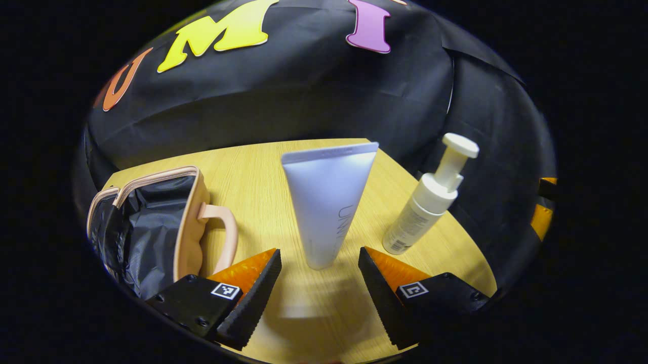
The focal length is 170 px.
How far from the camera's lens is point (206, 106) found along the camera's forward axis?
289 mm

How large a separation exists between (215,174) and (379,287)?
1.173 feet

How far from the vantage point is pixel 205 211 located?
0.172 meters

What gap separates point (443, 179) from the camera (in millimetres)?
119

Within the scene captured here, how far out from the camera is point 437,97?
0.412 meters

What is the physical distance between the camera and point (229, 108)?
1.052ft

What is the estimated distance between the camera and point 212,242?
0.180 meters

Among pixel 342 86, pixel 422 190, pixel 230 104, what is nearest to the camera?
pixel 422 190

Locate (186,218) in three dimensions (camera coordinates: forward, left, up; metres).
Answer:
(0.130, 0.154, -0.042)

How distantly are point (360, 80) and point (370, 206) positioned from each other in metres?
0.400

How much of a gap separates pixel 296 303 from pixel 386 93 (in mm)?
614

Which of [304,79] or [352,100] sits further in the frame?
[352,100]

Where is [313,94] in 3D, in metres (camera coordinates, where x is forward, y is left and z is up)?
(0.368, 0.027, 0.274)

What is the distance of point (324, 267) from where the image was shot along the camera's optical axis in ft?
0.554

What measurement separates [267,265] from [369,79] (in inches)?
21.07

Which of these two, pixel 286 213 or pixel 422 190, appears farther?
pixel 286 213

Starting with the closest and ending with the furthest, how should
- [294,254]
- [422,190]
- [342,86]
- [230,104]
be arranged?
[422,190]
[294,254]
[230,104]
[342,86]

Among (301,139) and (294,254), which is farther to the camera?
(301,139)

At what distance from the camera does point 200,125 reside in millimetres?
316

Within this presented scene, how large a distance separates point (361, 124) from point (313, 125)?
157 millimetres

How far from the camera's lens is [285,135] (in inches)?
16.88

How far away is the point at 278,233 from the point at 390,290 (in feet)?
0.572

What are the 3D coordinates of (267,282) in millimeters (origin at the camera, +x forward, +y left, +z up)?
(92, 40, -79)
